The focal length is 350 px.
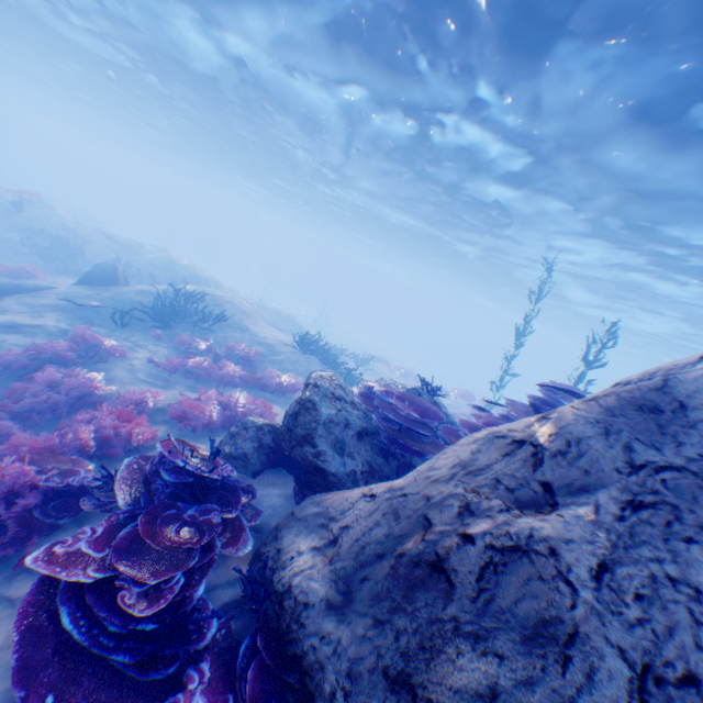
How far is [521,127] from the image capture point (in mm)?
11828

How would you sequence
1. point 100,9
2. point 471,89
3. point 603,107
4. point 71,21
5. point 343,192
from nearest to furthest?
point 603,107 → point 471,89 → point 100,9 → point 71,21 → point 343,192

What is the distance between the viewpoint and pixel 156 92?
77.7 feet

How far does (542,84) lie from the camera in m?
9.71

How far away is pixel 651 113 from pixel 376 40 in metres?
7.95

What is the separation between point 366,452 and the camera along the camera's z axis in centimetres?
527

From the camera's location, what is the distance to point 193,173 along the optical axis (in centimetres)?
5050

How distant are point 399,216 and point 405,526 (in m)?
28.2

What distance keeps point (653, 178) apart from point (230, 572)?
15.9 m

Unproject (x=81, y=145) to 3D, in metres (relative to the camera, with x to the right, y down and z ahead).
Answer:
(-60.80, -46.44, 79.25)

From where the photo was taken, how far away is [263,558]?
365 centimetres

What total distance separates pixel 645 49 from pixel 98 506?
13.3 meters

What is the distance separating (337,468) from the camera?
15.4 ft

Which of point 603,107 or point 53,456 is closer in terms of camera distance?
point 53,456

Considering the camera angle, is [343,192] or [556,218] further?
[343,192]

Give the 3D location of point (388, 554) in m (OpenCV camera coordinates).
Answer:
(0.34, 1.87, 3.25)

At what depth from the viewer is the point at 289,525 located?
3.96 m

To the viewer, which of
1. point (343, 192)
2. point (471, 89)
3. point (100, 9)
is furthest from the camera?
point (343, 192)

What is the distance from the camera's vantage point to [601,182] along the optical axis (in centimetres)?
1293

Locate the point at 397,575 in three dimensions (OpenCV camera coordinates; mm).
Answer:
(398, 1953, 3070)

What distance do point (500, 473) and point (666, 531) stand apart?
47.2 inches

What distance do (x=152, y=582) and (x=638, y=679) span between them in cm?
342
